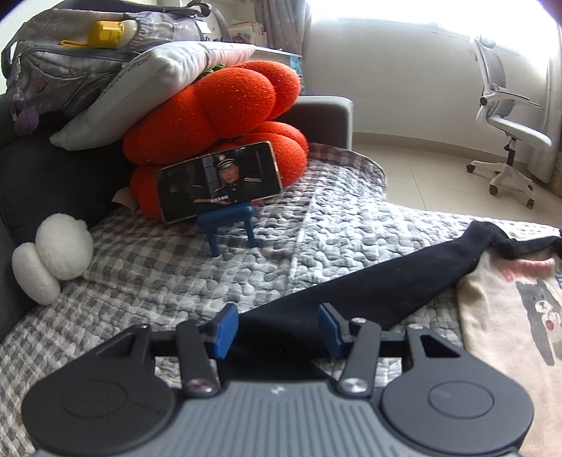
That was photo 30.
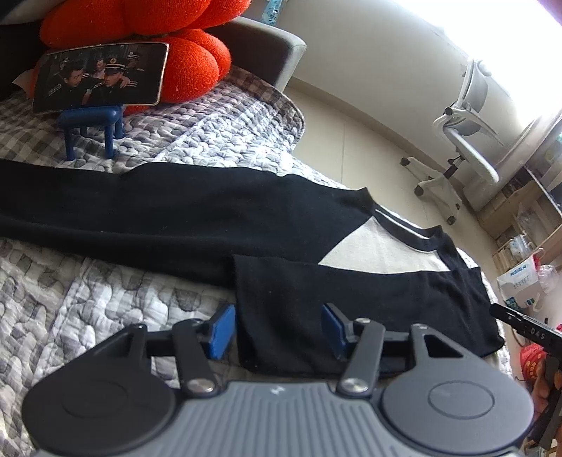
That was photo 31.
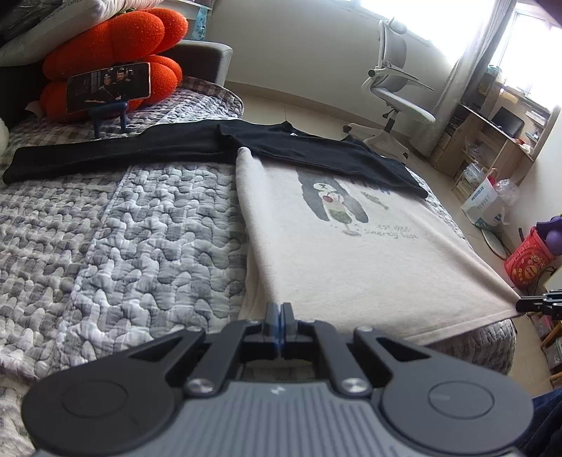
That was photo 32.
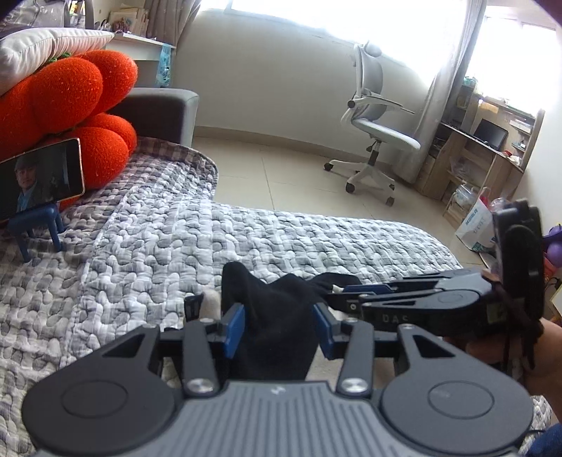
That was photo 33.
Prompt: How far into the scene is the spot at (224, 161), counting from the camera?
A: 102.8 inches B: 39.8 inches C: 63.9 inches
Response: C: 63.9 inches

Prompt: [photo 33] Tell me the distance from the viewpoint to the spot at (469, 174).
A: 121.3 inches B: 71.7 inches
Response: B: 71.7 inches

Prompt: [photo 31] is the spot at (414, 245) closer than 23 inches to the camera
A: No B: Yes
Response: B: Yes

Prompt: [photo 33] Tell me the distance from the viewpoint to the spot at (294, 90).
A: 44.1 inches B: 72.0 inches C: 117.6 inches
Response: B: 72.0 inches

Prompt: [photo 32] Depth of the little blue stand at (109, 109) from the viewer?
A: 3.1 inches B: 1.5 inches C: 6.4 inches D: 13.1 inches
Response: D: 13.1 inches

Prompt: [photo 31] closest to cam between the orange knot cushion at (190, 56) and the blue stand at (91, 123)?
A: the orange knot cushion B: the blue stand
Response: B: the blue stand

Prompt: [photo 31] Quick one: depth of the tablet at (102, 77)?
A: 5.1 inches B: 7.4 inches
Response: B: 7.4 inches

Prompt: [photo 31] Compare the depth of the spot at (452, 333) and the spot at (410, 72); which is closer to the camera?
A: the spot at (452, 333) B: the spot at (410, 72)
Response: A: the spot at (452, 333)

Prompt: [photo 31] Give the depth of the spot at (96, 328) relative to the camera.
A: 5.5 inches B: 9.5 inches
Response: A: 5.5 inches

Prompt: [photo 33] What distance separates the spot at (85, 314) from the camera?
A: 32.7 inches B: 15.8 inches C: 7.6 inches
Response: C: 7.6 inches

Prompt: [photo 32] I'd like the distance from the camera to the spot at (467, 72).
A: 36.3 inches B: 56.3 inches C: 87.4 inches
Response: B: 56.3 inches

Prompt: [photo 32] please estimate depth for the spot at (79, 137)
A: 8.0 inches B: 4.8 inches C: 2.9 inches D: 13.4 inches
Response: D: 13.4 inches

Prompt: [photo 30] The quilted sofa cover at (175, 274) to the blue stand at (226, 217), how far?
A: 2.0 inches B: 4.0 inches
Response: B: 4.0 inches

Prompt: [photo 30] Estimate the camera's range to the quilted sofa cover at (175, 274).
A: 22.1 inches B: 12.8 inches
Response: B: 12.8 inches

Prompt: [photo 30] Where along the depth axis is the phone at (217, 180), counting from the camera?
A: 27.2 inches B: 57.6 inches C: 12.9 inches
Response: C: 12.9 inches

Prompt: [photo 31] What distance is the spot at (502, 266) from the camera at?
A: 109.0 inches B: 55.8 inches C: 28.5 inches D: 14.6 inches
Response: B: 55.8 inches

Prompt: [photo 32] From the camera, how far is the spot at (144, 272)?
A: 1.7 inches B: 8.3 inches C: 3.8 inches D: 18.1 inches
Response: B: 8.3 inches

